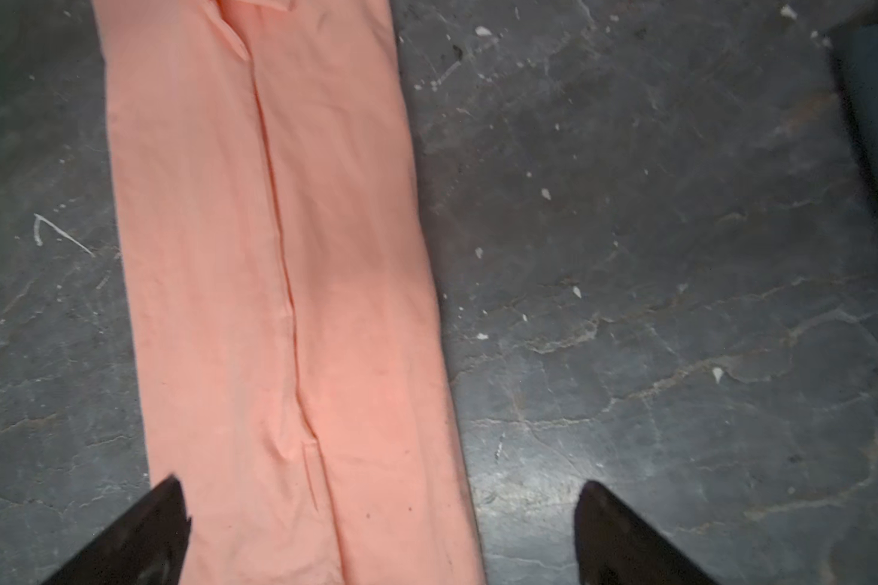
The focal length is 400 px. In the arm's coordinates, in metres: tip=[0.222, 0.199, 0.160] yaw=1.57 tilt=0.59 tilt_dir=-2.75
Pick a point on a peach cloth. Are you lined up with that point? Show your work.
Peach cloth: pixel (297, 398)
Spot straight below the gripper: (440, 380)
Offset right in the image ≈ -0.095 m
Offset up in the image ≈ -0.016 m
Image right, in the arm's axes = (cos(yaw), sin(yaw)) = (cos(1.57), sin(1.57)) = (0.001, 1.000)
Image up, in the arm's axes = (-sin(yaw), cos(yaw)) = (-1.000, 0.001)
Move = offset right × image right + offset up × image up = -0.095 × (0.001, 1.000) + (-0.016) × (-1.000, 0.001) = (0.016, -0.095) m
Target = tip + move = (0.222, 0.199) + (0.016, -0.095) = (0.238, 0.104) m
Distance to move = √(0.016² + (-0.095)²) = 0.096 m
Lined up (within 0.02 m)? 0.096 ≥ 0.02, so no
